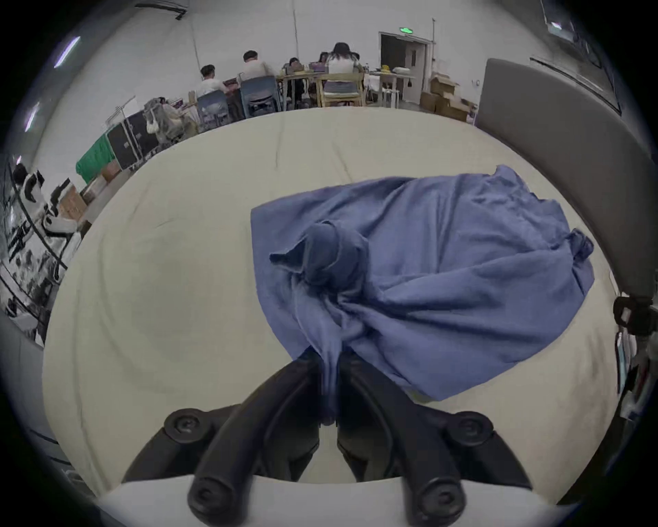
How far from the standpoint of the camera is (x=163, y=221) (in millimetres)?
286

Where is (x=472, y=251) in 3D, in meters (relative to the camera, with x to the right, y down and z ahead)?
(0.183, -0.016, 0.206)

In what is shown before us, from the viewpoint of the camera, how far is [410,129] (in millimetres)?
521

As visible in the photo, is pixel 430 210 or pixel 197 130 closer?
pixel 430 210

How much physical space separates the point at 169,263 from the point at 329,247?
0.808 ft

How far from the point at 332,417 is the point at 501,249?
28.8cm

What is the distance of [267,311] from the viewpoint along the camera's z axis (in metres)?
0.176

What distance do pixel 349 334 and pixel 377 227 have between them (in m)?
0.142

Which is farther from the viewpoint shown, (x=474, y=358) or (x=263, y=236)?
(x=263, y=236)

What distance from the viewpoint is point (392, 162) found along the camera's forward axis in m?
0.352

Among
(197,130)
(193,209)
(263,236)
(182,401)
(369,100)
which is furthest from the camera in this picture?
(369,100)

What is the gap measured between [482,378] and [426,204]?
229 mm

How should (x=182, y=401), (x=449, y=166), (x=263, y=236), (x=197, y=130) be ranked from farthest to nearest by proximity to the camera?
(x=197, y=130) → (x=449, y=166) → (x=263, y=236) → (x=182, y=401)

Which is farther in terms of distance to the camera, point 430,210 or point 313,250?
point 430,210

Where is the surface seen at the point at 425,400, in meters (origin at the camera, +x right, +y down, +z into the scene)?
(0.072, 0.101, 0.111)

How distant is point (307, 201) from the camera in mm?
254

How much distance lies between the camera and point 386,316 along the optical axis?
143 mm

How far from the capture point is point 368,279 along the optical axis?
0.559 ft

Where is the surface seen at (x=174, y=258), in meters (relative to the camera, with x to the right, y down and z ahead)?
(-0.226, -0.009, 0.227)

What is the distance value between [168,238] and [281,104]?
325.2 centimetres

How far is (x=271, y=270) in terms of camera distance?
0.645 feet

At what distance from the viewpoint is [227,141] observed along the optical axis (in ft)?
1.743

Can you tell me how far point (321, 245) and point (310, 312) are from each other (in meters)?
0.051
